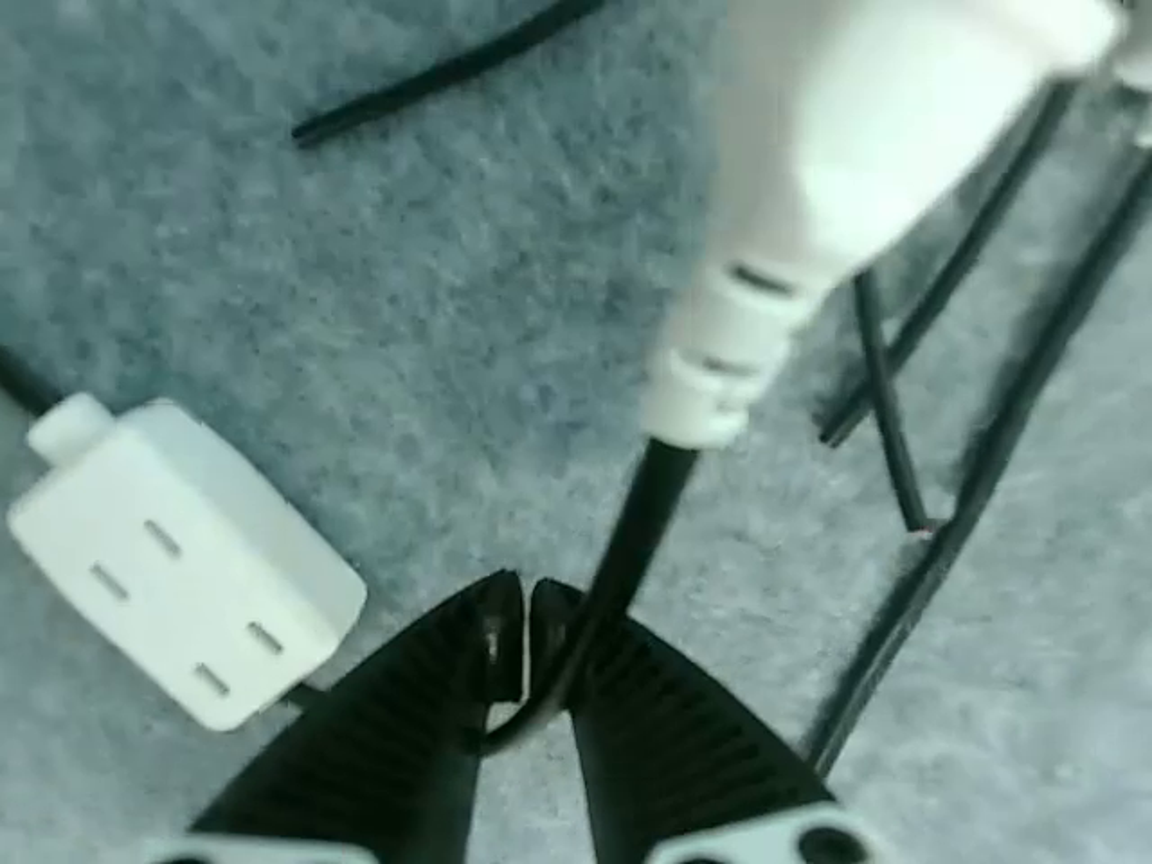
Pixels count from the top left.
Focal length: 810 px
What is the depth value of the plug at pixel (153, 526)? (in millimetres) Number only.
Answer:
121
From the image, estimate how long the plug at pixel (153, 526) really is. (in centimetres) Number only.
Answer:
5.6
